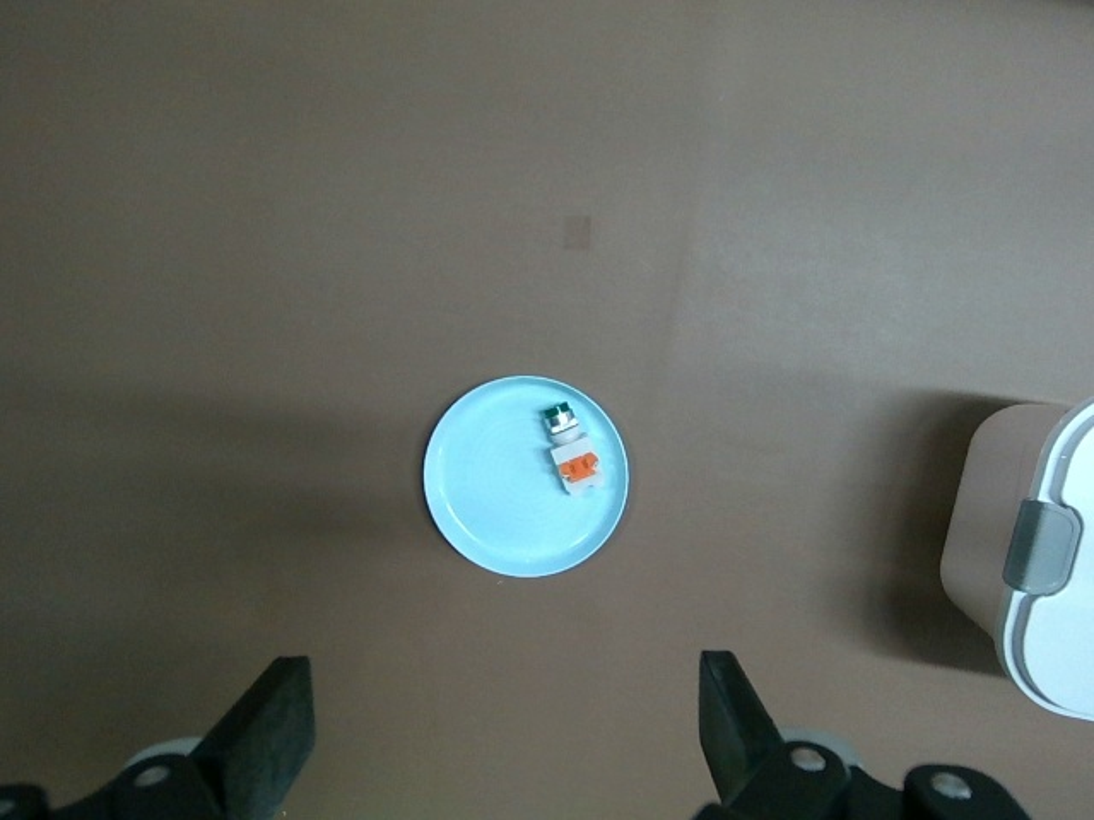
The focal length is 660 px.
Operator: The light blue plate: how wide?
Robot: 7.3 inches
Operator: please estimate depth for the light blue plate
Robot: 24.1 inches
